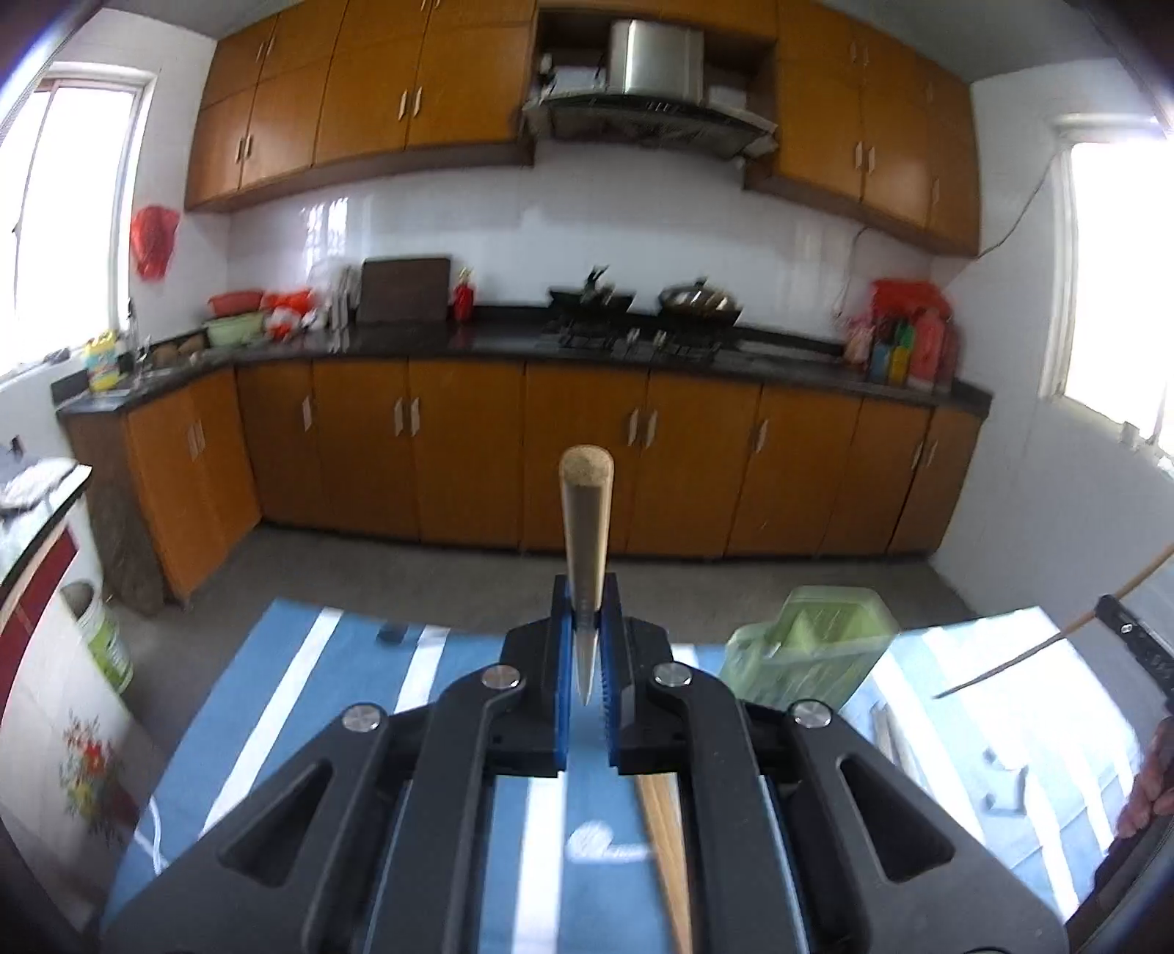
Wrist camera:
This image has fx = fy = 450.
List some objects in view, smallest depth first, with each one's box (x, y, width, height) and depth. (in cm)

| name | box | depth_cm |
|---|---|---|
| green plastic basket | [720, 587, 178, 123] | 35.0 |
| red bottle | [908, 307, 39, 85] | 142.0 |
| green plastic bowl | [203, 311, 62, 36] | 150.9 |
| red plastic bag | [872, 280, 80, 40] | 154.5 |
| red plastic bag | [261, 288, 55, 28] | 165.3 |
| dark cutting board | [357, 257, 95, 67] | 168.6 |
| red bottle | [453, 269, 22, 55] | 169.6 |

